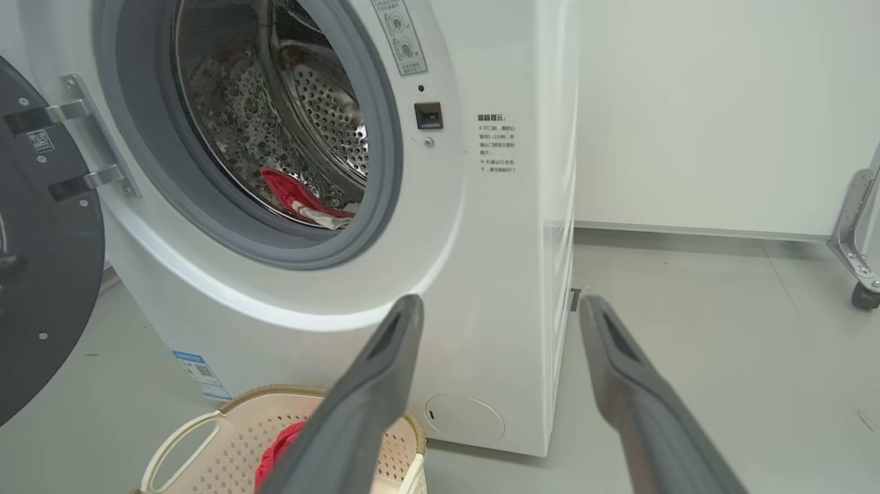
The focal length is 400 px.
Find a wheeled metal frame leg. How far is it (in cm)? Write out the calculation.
Location: (871, 288)
Edges: (849, 189), (863, 309)
Size in the image = sqrt((863 - 849)^2 + (309 - 189)^2) = 121 px
Actual size ≈ 22.7 cm
Distance = focal length * actual size / size in the image = 400 * 22.7 / 121 = 75.0 cm
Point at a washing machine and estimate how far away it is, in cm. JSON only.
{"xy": [299, 133], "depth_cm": 68.8}
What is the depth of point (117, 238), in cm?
45.9
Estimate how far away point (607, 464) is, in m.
0.509
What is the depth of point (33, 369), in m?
0.366
